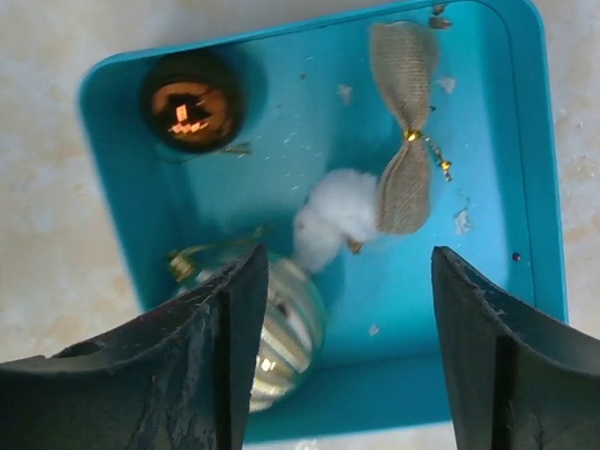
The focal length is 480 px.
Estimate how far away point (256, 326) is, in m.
0.128
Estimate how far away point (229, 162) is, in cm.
25.0
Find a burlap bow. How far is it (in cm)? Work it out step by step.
Position in the image: (402, 40)
Edges: (406, 22), (415, 231)
Apparent size = √((415 − 406)² + (231 − 22)²) = 209 px
Actual size ≈ 9.7 cm
Depth = focal length × actual size / apparent size = 480 × 9.7 / 209 = 22.3 cm
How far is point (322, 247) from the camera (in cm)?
23.0
